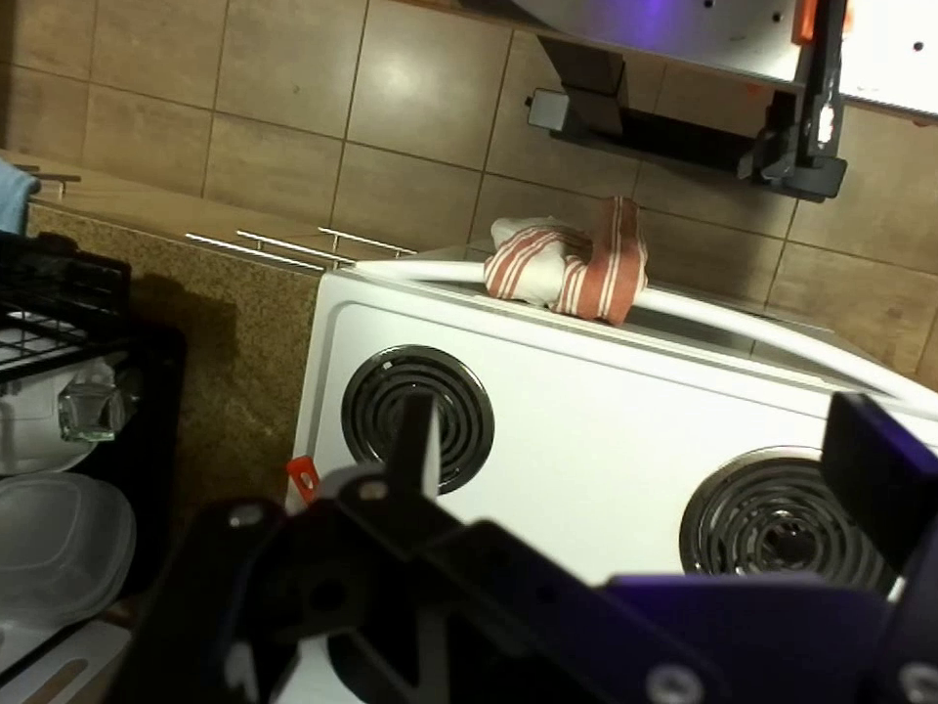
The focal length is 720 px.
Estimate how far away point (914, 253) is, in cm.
154.2
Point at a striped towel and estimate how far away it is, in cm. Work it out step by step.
Location: (564, 270)
Opposite edges: (487, 285), (647, 254)
Span in pixels = √((647 − 487)² + (285 − 254)²) = 163 px
Physical span ≈ 20.2 cm
Depth = focal length × physical span / span in pixels = 720 × 20.2 / 163 = 89.2 cm
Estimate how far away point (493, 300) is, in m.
0.860
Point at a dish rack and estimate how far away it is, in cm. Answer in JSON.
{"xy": [43, 289], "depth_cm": 83.6}
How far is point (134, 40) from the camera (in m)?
1.736
